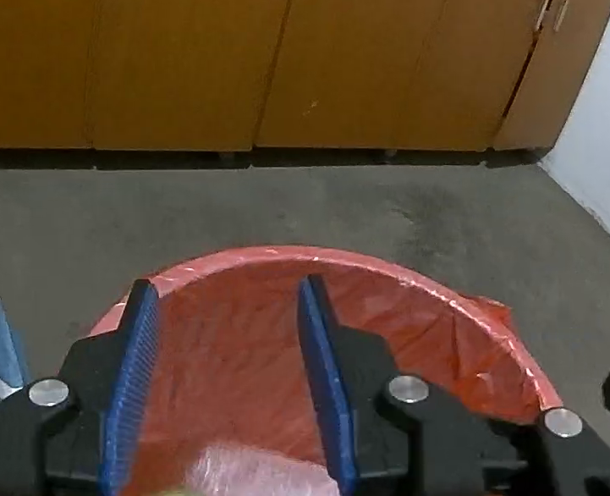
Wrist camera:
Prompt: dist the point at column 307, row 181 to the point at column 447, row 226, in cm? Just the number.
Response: 38.8

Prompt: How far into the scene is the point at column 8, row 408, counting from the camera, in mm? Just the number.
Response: 71

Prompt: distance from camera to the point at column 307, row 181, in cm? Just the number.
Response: 131.8

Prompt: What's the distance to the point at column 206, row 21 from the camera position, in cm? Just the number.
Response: 95.8

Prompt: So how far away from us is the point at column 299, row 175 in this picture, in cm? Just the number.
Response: 133.0

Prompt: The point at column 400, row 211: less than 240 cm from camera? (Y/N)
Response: Y

